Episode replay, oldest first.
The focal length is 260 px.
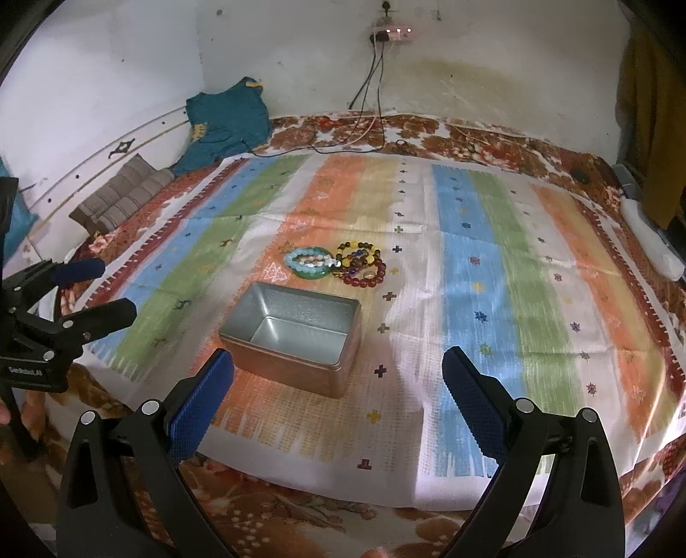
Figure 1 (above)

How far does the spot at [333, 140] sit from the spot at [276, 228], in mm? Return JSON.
{"result_mm": 561}
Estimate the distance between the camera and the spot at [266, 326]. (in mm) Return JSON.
{"result_mm": 346}
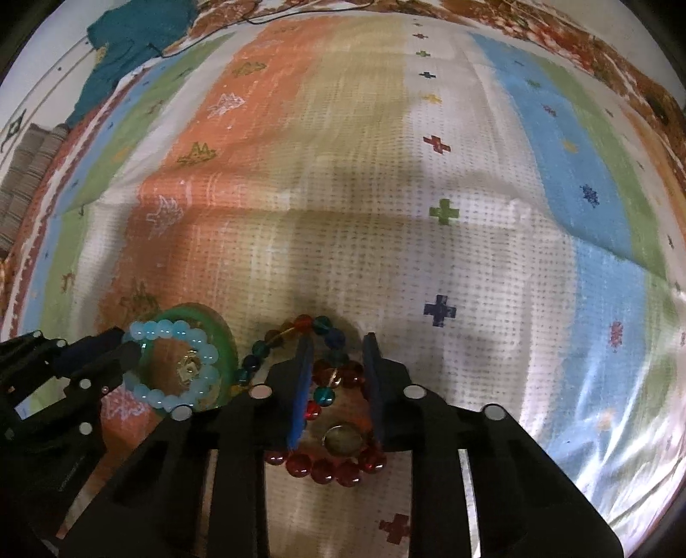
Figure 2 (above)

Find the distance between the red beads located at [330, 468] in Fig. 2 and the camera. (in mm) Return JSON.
{"result_mm": 104}
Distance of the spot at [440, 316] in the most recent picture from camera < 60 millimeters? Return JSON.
{"result": false}
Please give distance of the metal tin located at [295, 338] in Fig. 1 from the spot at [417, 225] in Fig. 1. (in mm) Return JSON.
{"result_mm": 318}
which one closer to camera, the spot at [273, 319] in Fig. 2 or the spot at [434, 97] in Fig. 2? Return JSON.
{"result": "spot at [273, 319] in Fig. 2"}
